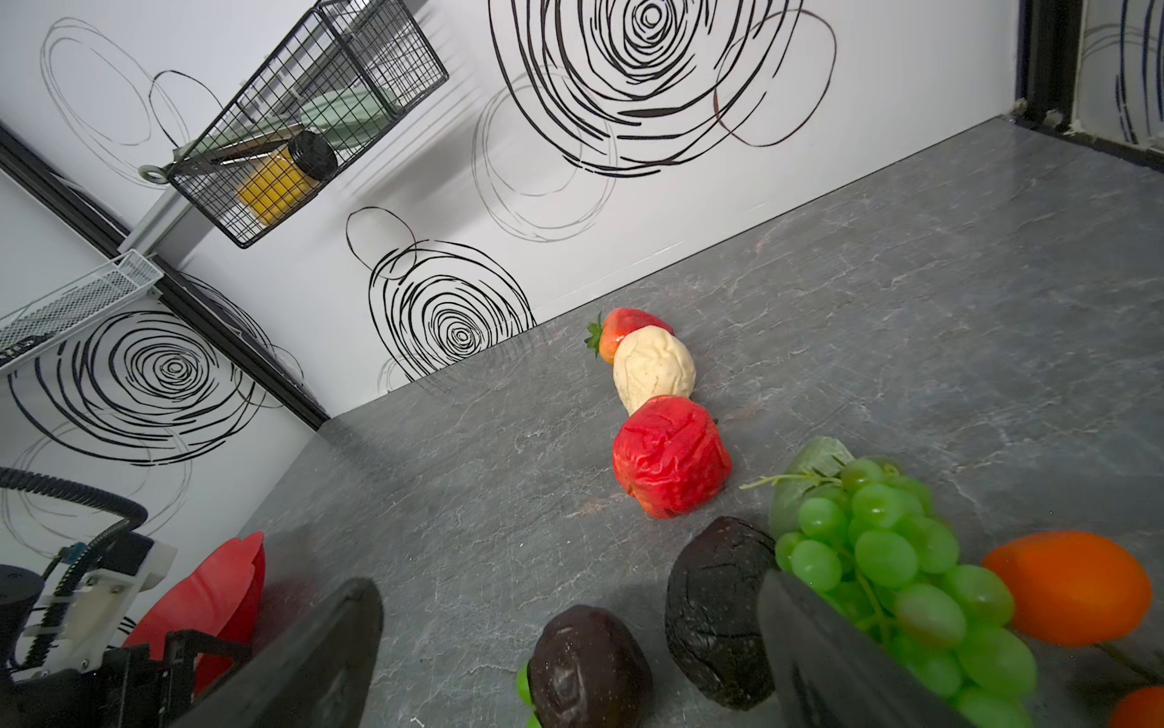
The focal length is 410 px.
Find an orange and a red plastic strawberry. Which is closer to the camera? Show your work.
Orange: pixel (1036, 565), depth ≈ 14.6 cm
Red plastic strawberry: pixel (608, 332), depth ≈ 41.3 cm
Comparison: 14.6 < 41.3
Closer to the camera: orange
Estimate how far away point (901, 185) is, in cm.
40.2
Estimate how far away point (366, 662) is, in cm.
8.8
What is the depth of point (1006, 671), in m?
0.125
